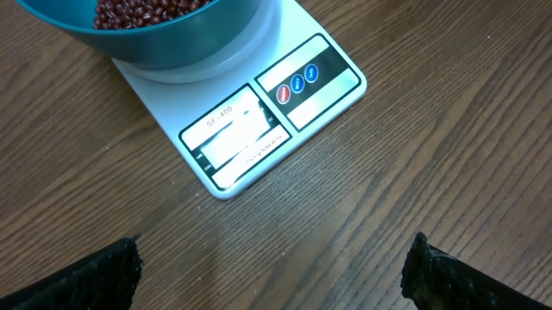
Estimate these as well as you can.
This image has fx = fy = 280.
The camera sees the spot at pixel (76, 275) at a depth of sixty-seven millimetres.
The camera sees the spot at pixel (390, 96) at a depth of two hundred thirty-six millimetres.
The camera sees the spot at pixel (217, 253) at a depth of two hundred eight millimetres.
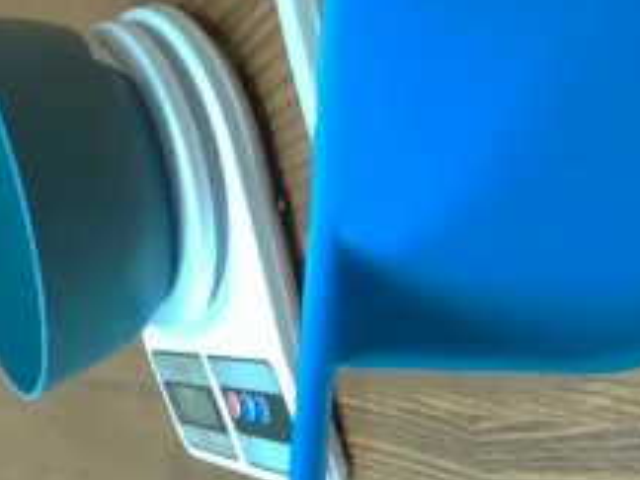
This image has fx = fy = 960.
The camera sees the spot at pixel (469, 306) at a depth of eighty-seven millimetres.
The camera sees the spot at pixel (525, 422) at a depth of two hundred ninety-eight millimetres.
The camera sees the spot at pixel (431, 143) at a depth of eighty-four millimetres.
